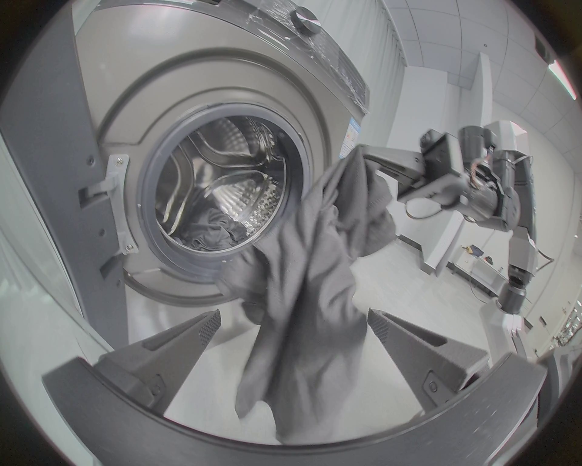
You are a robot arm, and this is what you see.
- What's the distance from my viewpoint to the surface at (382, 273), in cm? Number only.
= 116.4
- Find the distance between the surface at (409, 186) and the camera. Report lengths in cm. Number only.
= 16.6
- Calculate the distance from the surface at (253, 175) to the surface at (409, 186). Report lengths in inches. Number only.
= 21.1
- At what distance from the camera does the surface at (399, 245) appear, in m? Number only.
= 2.033
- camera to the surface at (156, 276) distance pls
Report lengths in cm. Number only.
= 20.2
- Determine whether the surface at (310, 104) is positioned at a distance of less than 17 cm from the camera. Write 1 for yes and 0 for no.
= 0
